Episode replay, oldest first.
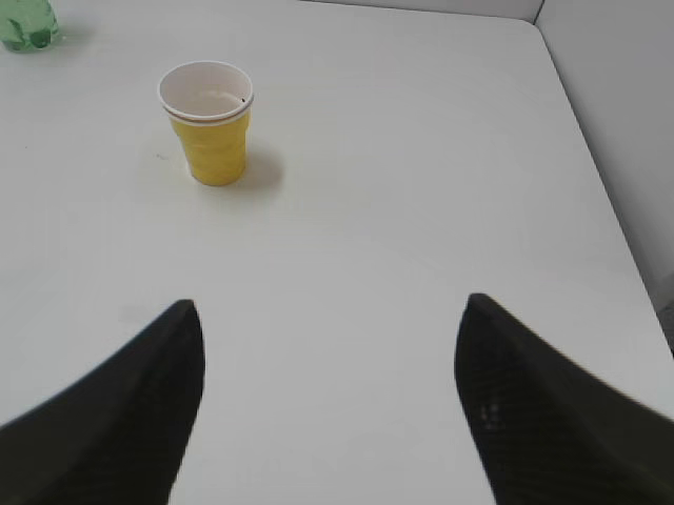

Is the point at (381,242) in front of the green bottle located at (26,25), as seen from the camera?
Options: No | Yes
Yes
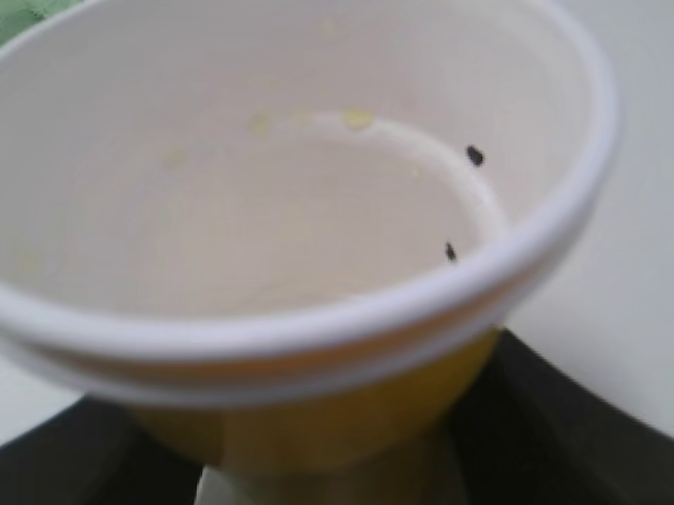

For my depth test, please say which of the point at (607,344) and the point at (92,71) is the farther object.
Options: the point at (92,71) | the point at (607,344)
the point at (607,344)
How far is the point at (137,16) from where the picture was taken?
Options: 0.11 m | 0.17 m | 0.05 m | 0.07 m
0.07 m
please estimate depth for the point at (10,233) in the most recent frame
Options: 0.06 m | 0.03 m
0.06 m
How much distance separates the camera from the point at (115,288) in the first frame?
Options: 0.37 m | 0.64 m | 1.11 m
0.37 m
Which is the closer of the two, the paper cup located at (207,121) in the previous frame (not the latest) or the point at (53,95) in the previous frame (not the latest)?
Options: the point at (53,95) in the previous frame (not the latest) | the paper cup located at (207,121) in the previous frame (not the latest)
the paper cup located at (207,121) in the previous frame (not the latest)
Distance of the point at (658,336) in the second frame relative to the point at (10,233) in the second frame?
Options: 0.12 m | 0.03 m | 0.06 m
0.12 m
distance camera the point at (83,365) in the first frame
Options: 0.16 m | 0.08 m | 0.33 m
0.33 m
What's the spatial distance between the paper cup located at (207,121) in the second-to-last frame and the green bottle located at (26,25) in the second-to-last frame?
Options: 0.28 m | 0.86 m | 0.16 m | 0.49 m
0.28 m
